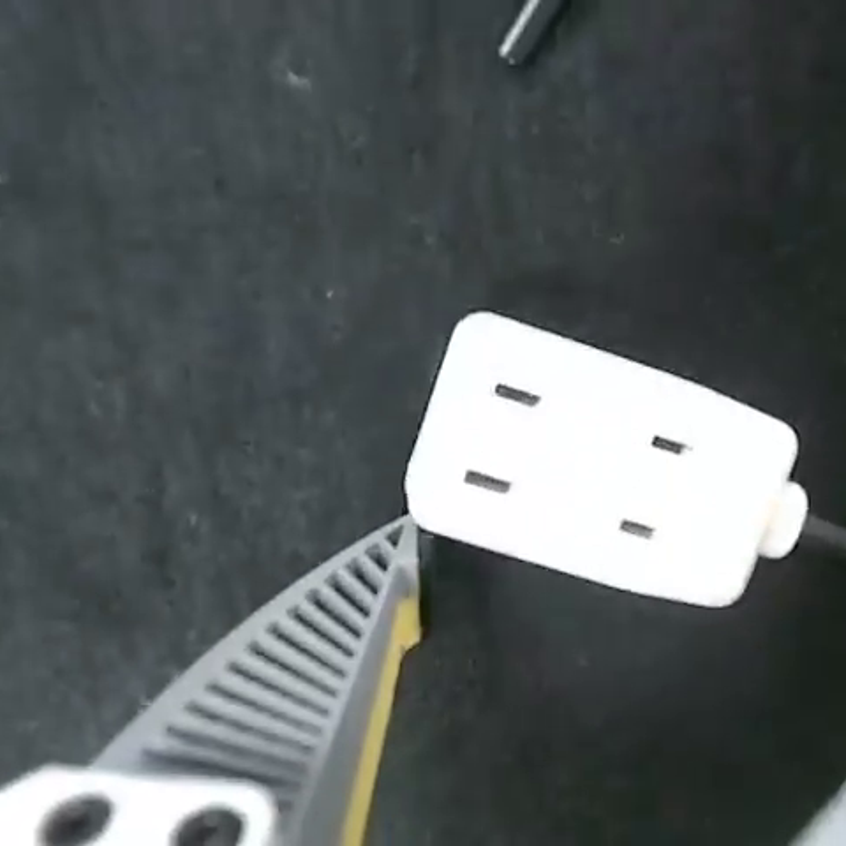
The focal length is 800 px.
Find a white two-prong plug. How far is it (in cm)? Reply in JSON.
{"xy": [566, 457], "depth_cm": 10.5}
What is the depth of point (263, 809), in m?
0.07
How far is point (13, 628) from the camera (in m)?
0.13
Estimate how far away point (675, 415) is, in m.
0.10
